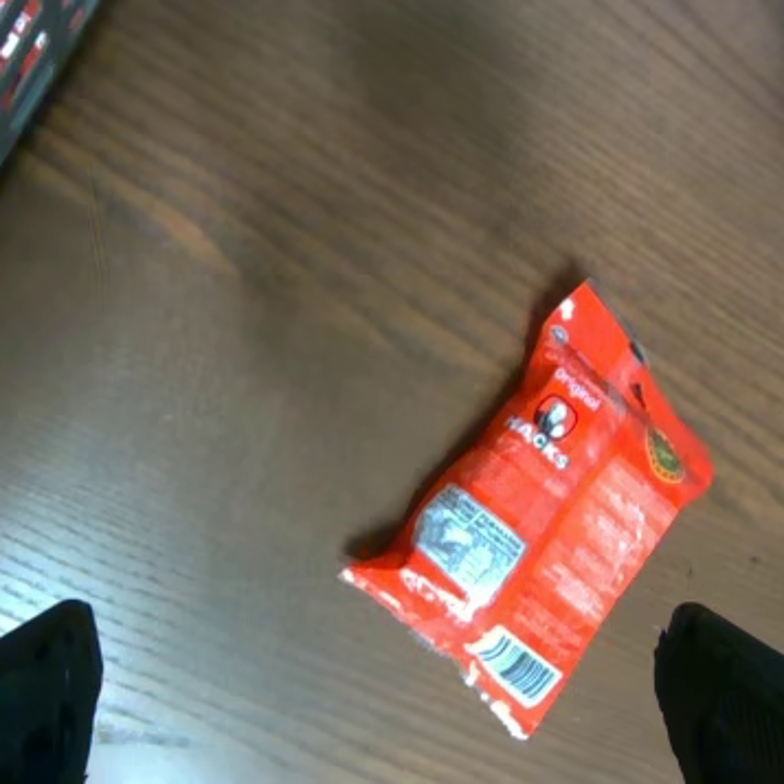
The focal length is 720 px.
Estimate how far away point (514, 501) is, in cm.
29.3
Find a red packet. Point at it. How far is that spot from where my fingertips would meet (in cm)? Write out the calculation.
Where the fingertips would meet: pixel (367, 642), depth ≈ 9.5 cm
Red packet: pixel (532, 510), depth ≈ 29.4 cm
Forward = object depth - fingertip depth = 29.4 - 9.5 = 19.9 cm
Right of the fingertips ≈ 6.6 cm
Down from the fingertips ≈ 1.6 cm
Straight-line distance = √(forward² + right² + down²) = √(19.9² + 6.6² + 1.6²) = 21.0 cm
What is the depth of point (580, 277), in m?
0.34
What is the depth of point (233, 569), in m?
0.30
